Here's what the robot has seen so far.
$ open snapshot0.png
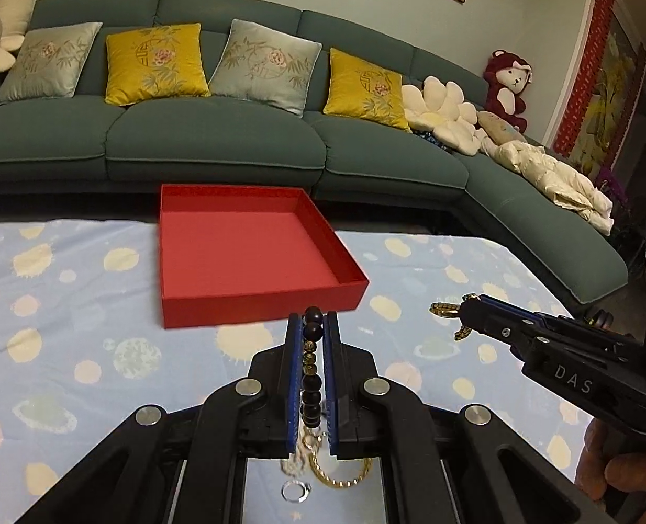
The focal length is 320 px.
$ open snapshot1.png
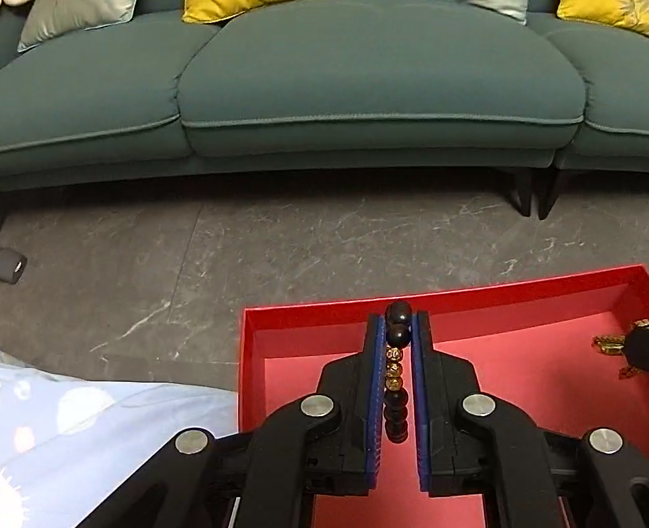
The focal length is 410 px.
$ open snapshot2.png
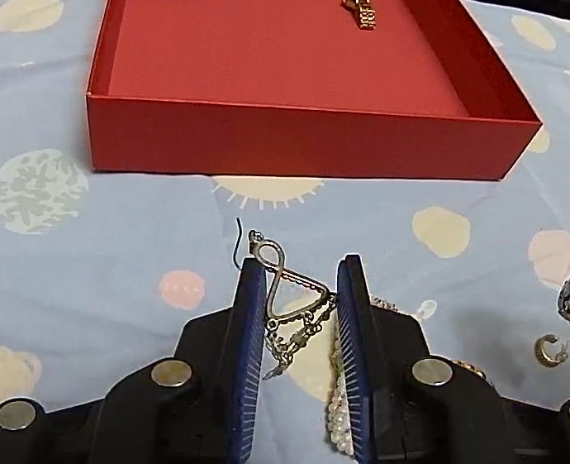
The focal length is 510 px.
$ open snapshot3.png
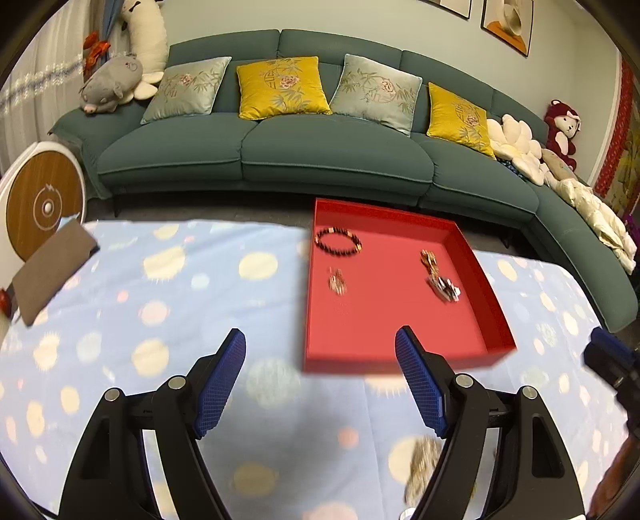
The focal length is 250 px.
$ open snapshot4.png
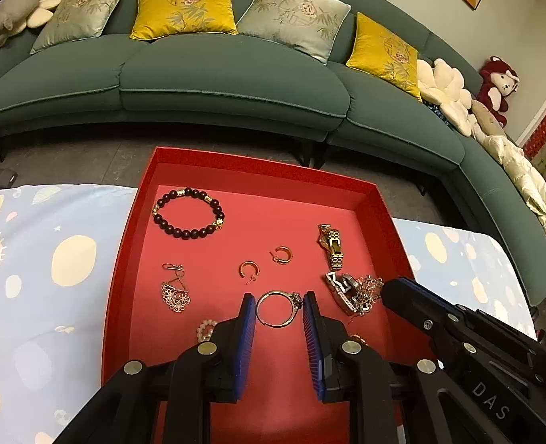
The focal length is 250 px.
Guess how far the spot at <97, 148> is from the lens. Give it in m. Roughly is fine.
Approximately 0.76 metres.
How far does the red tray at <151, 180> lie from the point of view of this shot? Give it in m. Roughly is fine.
I'd say 0.20 metres.
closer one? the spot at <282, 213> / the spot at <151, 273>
The spot at <151, 273> is closer.
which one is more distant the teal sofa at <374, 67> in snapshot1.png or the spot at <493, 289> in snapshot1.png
The teal sofa at <374, 67> in snapshot1.png, by depth.
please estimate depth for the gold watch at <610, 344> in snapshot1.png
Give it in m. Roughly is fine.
Its depth is about 0.16 metres.
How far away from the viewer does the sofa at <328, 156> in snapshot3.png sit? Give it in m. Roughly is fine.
That's 0.77 metres.
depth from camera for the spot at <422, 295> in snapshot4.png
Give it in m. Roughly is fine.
It's 0.11 metres away.
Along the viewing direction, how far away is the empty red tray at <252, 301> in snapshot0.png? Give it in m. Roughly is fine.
Looks like 0.34 metres.
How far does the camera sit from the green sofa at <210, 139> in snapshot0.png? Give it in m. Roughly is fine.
About 0.87 metres from the camera.
